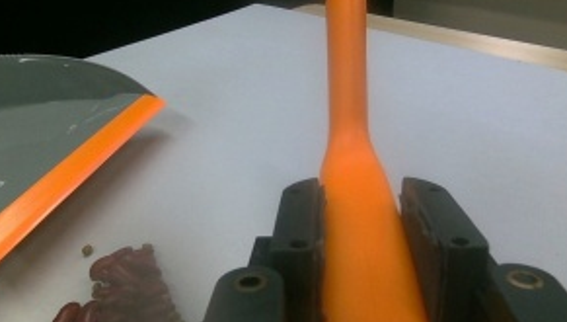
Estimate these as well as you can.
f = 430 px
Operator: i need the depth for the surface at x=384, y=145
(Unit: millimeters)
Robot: 269 millimeters
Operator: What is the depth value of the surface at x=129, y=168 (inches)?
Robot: 11.5 inches
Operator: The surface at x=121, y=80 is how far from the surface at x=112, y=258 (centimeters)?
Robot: 15.7 centimeters
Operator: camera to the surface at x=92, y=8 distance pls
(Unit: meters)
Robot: 0.797 meters
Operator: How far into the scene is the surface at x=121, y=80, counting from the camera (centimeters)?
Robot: 32.6 centimeters
